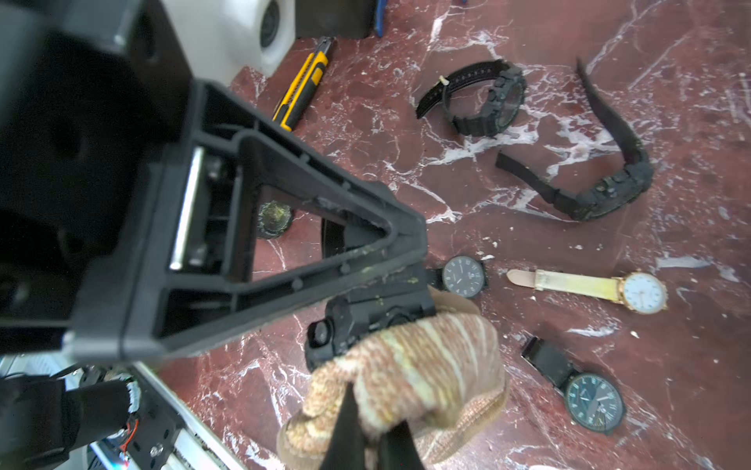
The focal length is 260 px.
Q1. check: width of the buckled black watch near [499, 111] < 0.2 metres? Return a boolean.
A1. true

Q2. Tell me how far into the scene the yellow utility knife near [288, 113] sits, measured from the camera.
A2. 0.362 metres

